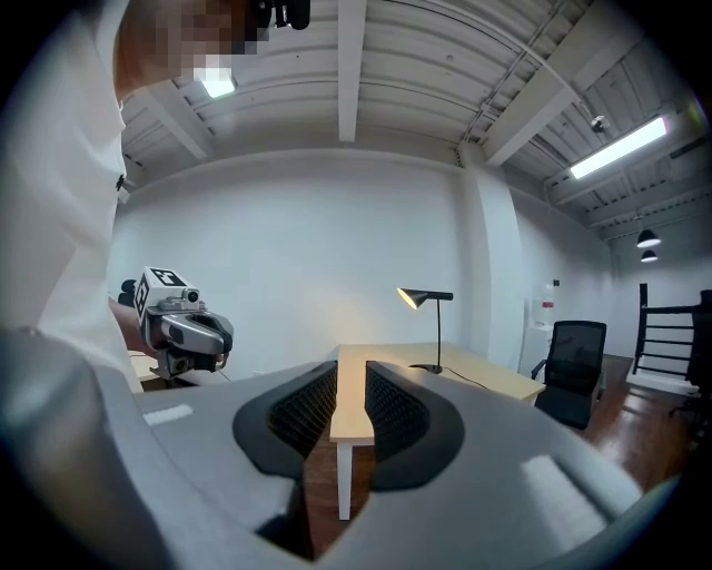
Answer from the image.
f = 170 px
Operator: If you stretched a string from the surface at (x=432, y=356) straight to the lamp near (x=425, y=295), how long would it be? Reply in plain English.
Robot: Looks like 0.50 metres.
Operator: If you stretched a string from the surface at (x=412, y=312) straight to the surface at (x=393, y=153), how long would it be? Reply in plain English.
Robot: Looks like 1.48 metres.
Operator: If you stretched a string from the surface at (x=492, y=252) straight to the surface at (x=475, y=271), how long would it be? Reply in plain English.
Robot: Looks like 0.24 metres.
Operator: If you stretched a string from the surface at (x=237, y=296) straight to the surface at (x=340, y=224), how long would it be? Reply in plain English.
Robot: Looks like 1.09 metres.
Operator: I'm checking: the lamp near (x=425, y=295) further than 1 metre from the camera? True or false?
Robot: false
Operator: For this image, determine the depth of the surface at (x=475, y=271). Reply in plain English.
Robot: It's 1.35 metres away.
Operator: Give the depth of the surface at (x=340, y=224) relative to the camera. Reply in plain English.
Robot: 1.36 metres.
